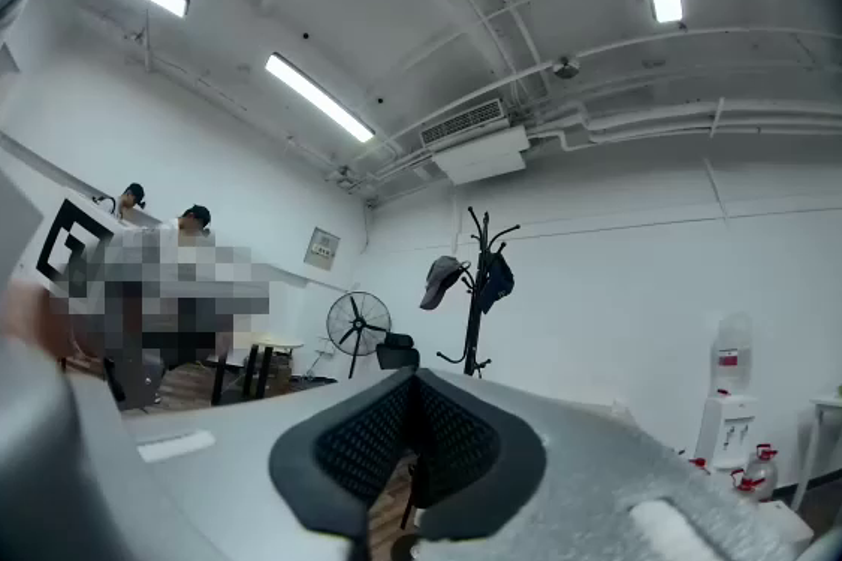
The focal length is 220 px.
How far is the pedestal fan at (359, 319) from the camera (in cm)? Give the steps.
Actual span ≈ 74.5 cm
Edges: (336, 346), (378, 299)
Span in pixels = sqrt((378 - 336)^2 + (346 - 299)^2) = 63 px
Depth = focal length * actual span / span in pixels = 220 * 74.5 / 63 = 260.2 cm
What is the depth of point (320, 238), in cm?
310.0
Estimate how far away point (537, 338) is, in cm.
164.8
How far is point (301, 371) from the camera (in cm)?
280.2
